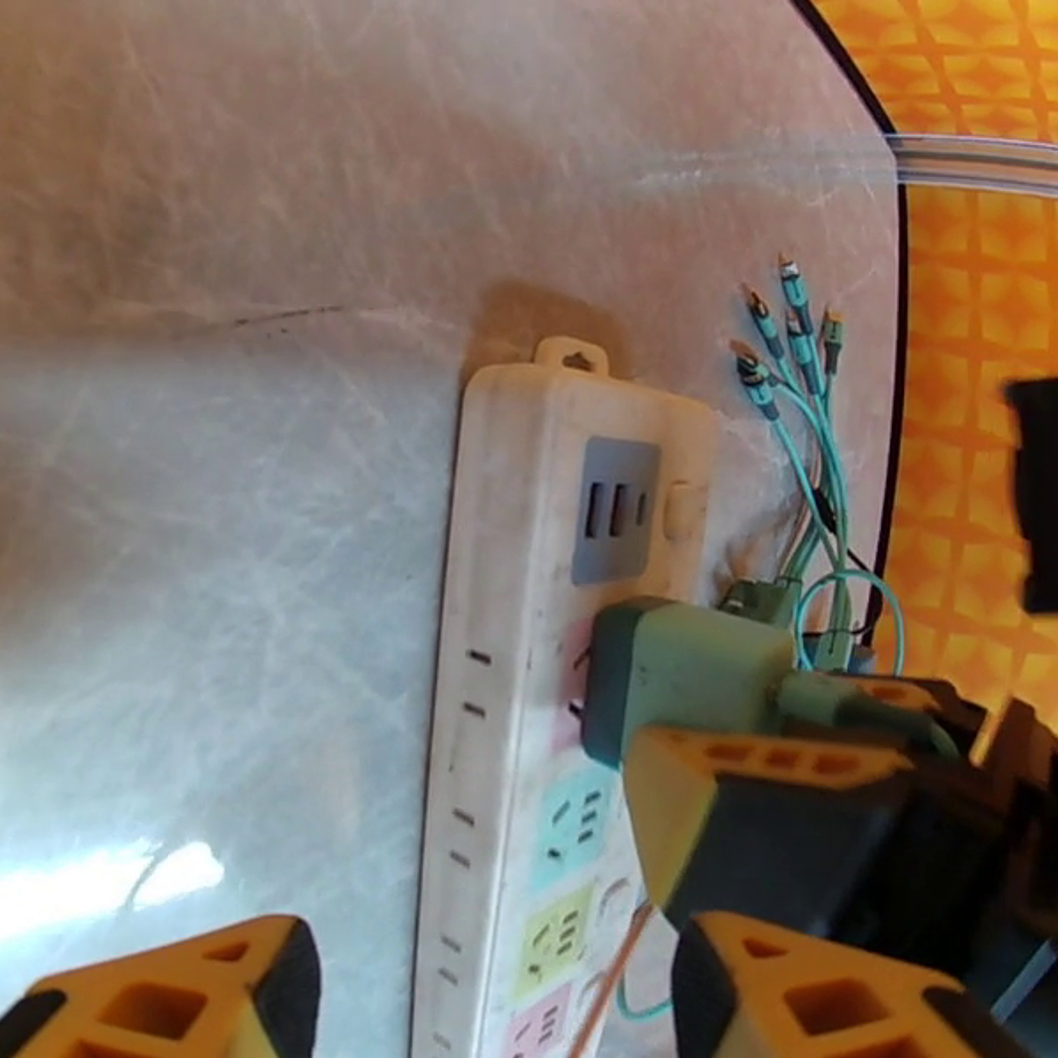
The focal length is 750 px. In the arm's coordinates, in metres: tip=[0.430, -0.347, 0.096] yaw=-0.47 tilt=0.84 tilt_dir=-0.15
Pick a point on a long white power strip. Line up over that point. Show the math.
Long white power strip: pixel (579, 467)
Going straight down, the gripper lands at: (210, 741)
Gap right in the image ≈ 0.077 m
Gap up in the image ≈ 0.051 m
Image right, in the arm's axes = (cos(yaw), sin(yaw)) = (cos(-0.47), sin(-0.47)) = (0.892, -0.453)
Image up, in the arm's axes = (-sin(yaw), cos(yaw)) = (0.453, 0.892)
Move = gap right · image right + gap up · image up = 0.077 · (0.892, -0.453) + 0.051 · (0.453, 0.892) = (0.092, 0.011) m
New position = tip + move = (0.430, -0.347) + (0.092, 0.011) = (0.522, -0.336) m
Distance to move = √(0.092² + 0.011²) = 0.093 m
Already lined up (within 0.02 m)? 0.093 ≥ 0.02, so no
